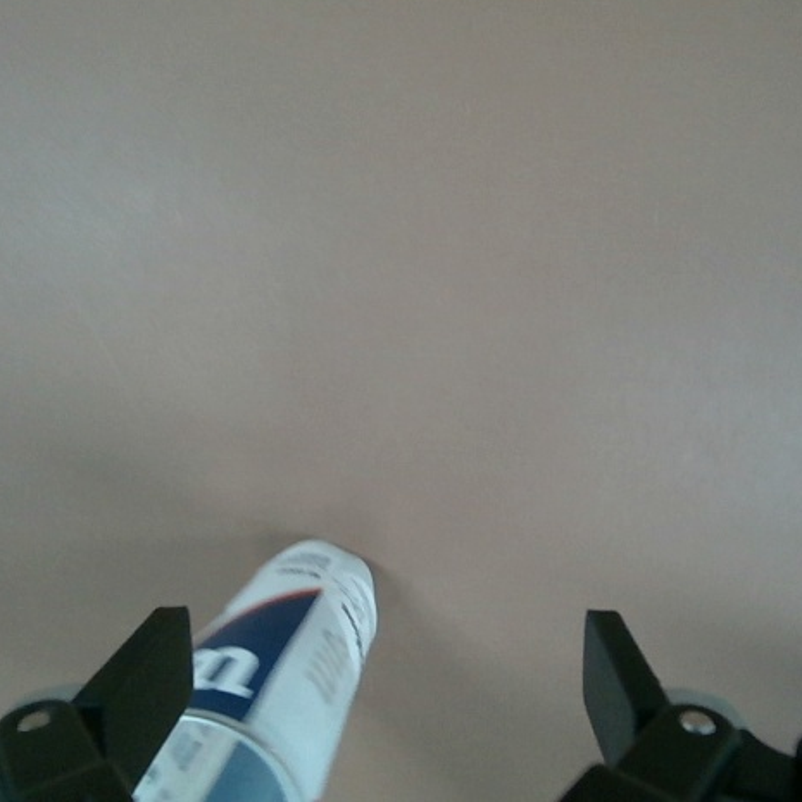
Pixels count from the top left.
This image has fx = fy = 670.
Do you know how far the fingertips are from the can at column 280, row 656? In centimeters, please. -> 11.5 cm.
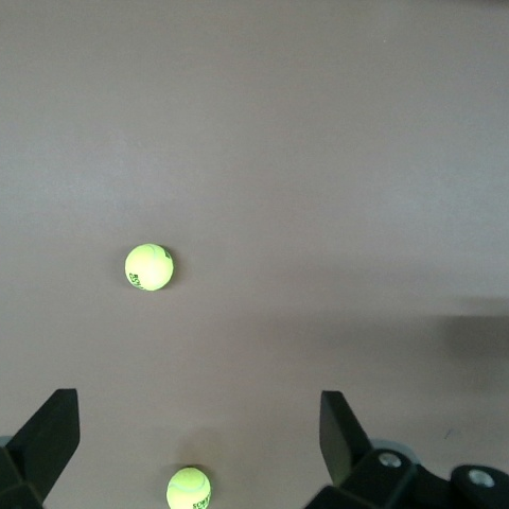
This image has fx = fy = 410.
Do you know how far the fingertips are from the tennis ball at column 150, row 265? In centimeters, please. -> 42.3 cm.
